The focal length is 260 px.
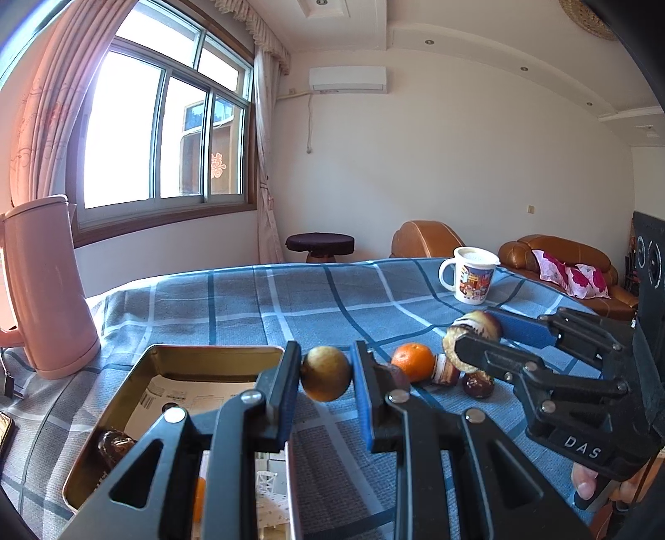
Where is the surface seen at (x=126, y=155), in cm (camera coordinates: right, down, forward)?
(-103.0, -66.8, 89.1)

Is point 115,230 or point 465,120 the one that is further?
point 465,120

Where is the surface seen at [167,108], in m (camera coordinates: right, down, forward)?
(-0.970, -1.083, 1.051)

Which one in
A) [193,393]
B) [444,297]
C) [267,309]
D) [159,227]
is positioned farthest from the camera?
[159,227]

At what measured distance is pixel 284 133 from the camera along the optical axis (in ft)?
7.544

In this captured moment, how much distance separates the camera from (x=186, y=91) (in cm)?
115.3

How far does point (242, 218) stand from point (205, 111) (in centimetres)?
99.0

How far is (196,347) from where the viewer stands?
0.730 feet

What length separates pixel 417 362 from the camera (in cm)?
24.2

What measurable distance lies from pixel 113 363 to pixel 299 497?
275mm

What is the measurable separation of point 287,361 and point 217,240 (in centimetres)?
185.4

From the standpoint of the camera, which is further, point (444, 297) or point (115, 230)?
point (115, 230)

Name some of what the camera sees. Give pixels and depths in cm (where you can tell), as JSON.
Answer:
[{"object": "round yellow-brown fruit", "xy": [326, 380], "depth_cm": 10.5}, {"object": "pink kettle", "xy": [46, 291]}, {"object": "white printed mug", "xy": [470, 274], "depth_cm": 43.0}, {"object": "blue checked cloth", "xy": [291, 299], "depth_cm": 40.9}, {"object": "dark fruit", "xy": [114, 447]}, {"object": "orange", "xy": [200, 494]}]

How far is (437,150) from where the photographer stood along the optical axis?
2091mm

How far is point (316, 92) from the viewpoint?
2097 millimetres

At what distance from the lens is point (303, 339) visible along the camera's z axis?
322 mm

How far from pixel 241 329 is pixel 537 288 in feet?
1.846

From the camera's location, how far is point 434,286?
0.498 m
